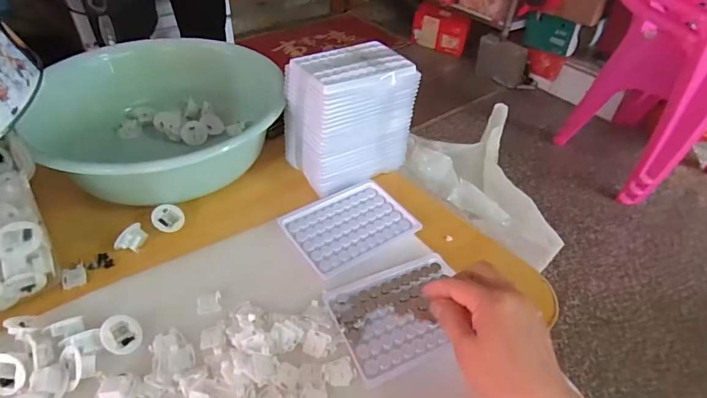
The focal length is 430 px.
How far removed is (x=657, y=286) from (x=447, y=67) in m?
1.585

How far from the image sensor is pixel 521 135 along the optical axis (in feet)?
6.815

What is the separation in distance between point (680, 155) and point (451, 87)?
126.4 centimetres

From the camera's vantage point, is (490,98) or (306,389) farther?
(490,98)

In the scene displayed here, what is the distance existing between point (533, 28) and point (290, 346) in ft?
7.528

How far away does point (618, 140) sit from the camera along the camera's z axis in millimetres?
1872

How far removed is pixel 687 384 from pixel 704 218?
2.802ft

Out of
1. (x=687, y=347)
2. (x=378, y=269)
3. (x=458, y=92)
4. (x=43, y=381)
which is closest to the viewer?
(x=43, y=381)

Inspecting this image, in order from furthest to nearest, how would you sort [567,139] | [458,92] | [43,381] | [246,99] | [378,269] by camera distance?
[458,92]
[567,139]
[246,99]
[378,269]
[43,381]

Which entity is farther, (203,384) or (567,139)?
(567,139)

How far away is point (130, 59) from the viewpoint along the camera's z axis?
55.3 cm

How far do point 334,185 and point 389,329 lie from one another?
0.196 meters

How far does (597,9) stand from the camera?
2030mm

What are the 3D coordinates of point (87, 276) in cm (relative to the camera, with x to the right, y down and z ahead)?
(-26.3, 7.6, 42.3)

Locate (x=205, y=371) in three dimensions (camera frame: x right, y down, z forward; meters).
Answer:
(-0.116, 0.136, 0.337)

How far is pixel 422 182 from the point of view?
0.644 m

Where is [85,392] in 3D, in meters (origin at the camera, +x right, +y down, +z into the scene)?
(-0.203, 0.146, 0.325)

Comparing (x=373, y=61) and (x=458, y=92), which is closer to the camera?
(x=373, y=61)

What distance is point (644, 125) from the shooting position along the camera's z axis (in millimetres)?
1820

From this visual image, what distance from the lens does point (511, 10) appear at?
2.195 metres

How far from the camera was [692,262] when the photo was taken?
58.34 inches

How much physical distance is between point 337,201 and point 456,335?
227mm

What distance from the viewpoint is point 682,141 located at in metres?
1.518
